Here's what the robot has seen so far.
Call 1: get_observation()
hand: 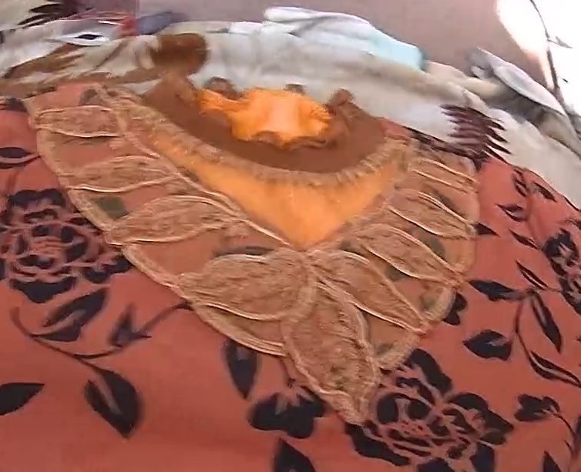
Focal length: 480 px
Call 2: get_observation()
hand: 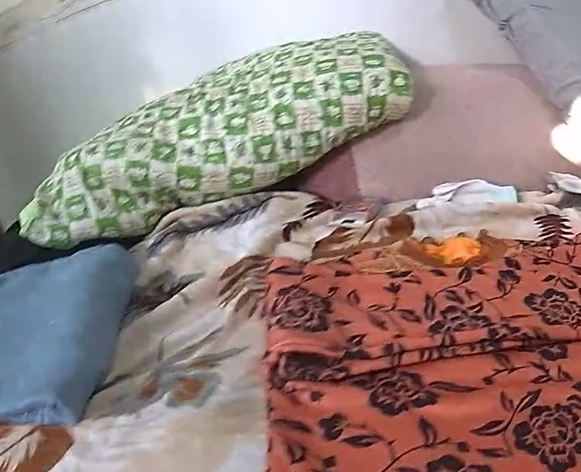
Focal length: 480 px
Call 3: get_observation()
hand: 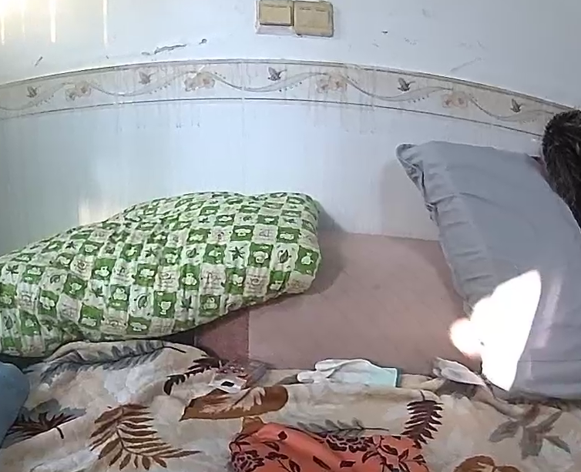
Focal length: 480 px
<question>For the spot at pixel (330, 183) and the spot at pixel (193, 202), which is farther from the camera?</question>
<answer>the spot at pixel (330, 183)</answer>
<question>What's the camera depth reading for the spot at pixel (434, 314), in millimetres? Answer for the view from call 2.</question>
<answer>around 475 millimeters</answer>
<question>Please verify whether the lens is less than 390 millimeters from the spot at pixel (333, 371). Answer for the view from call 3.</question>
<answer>no</answer>
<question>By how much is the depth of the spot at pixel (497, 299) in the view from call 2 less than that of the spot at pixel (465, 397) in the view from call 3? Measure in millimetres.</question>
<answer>283 millimeters</answer>
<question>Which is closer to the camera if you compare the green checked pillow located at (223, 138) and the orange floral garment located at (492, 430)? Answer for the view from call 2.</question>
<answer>the orange floral garment</answer>
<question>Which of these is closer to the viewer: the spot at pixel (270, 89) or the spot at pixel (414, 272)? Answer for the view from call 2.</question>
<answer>the spot at pixel (414, 272)</answer>
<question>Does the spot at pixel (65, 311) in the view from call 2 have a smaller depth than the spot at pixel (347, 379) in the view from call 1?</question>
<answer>no</answer>
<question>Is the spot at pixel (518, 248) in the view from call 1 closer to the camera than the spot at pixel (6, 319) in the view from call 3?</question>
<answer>yes</answer>
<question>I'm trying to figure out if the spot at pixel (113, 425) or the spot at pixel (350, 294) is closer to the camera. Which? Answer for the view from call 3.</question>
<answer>the spot at pixel (113, 425)</answer>
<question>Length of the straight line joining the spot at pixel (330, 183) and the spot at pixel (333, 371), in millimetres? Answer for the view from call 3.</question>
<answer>around 475 millimeters</answer>
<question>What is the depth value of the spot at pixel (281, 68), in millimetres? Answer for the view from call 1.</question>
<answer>around 352 millimeters</answer>
